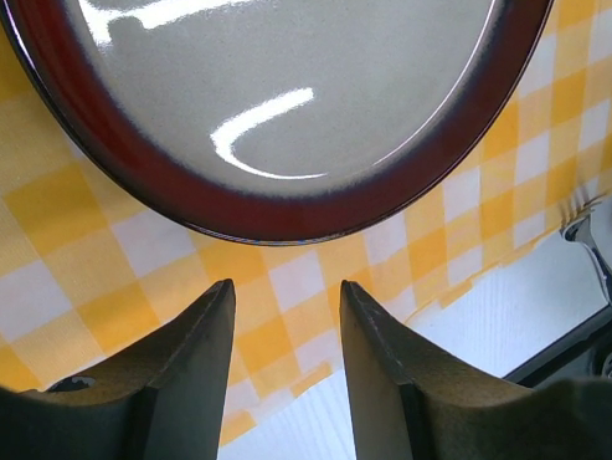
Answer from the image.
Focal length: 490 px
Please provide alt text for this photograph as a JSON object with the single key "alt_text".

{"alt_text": "A grey plate with a dark reddish-brown rim on a yellow and white checked cloth, with two black gripper fingers in the foreground and a metal fork at the right."}

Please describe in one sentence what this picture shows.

Two black gripper fingers point towards a glossy grey plate with a dark reddish-brown rim, which rests on a yellow and white checked cloth, while a metal fork is partly visible at the right.

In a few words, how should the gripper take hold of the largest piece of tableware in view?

Grasp it gently by the rim.

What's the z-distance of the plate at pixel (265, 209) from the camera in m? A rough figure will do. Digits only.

0.19

